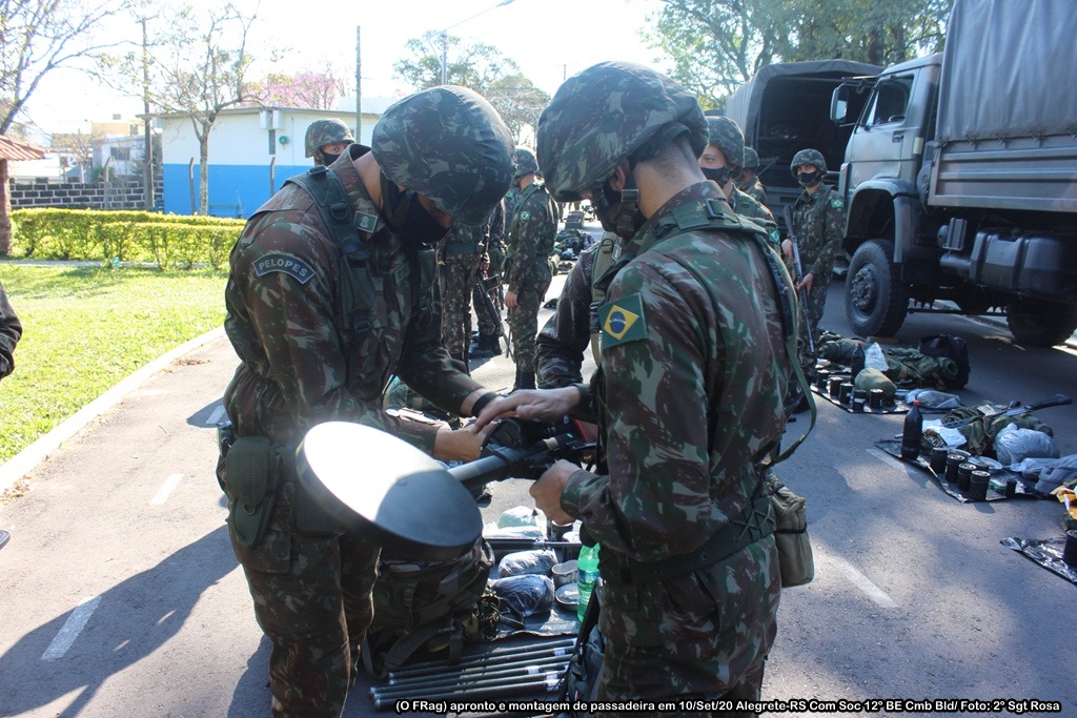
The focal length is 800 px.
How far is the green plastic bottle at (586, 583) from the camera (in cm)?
362.7
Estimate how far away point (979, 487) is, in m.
5.215
